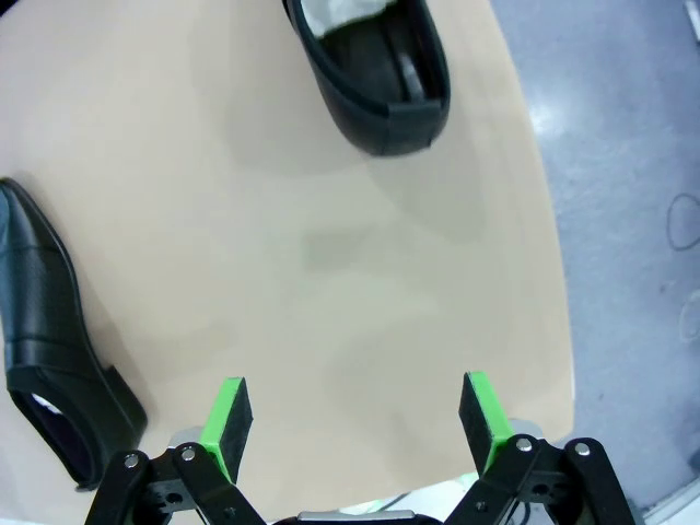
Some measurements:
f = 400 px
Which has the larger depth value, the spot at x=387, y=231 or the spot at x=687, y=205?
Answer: spot at x=687, y=205
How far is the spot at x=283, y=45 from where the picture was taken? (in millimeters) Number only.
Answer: 241
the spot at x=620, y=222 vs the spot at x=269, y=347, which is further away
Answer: spot at x=620, y=222
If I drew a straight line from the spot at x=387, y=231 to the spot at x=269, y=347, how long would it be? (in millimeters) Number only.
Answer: 128
